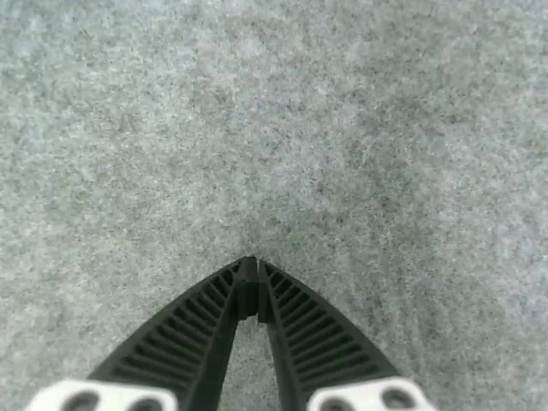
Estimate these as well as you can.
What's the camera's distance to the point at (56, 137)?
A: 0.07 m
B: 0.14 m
B
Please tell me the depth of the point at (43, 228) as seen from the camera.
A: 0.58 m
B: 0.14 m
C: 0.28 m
B
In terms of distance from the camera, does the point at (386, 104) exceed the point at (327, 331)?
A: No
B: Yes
B
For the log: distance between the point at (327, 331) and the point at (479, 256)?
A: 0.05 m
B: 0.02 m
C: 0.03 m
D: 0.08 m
D
